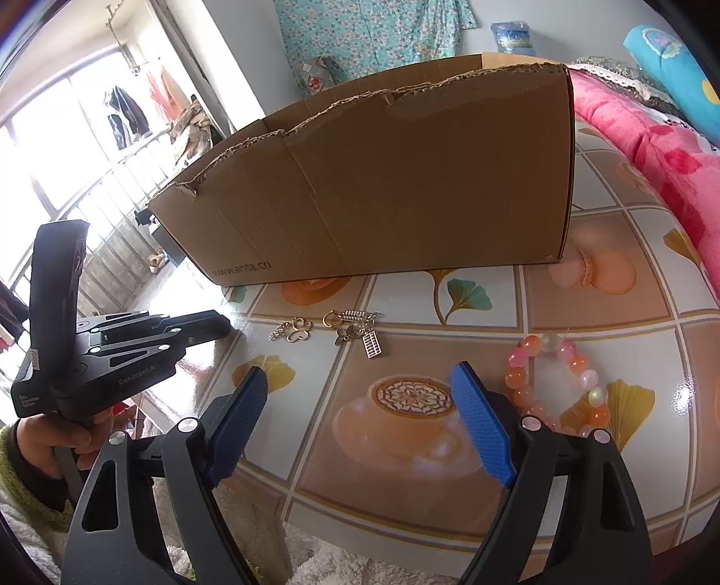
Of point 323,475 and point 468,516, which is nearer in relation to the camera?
point 468,516

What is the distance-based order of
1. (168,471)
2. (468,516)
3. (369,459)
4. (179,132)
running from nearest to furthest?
1. (168,471)
2. (468,516)
3. (369,459)
4. (179,132)

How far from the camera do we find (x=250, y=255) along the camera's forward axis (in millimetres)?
201

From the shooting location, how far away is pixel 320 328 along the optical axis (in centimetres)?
17.2

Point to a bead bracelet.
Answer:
(558, 383)

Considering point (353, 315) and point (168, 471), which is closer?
point (168, 471)

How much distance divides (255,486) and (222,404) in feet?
0.233

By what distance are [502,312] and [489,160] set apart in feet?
0.254

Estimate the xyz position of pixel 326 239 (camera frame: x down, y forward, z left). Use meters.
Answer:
(-0.036, 0.170, 0.019)

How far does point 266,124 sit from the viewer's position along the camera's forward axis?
1.025 feet

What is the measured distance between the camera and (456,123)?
0.310ft

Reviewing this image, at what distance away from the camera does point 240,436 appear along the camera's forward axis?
80 millimetres

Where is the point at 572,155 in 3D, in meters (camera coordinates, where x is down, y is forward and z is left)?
(-0.065, 0.085, -0.099)

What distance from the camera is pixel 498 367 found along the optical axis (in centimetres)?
11.4

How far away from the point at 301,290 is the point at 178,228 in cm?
12.2

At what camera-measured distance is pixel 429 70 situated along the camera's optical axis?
8.65 inches

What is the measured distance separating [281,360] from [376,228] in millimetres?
98

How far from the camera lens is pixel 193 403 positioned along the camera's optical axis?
167 mm
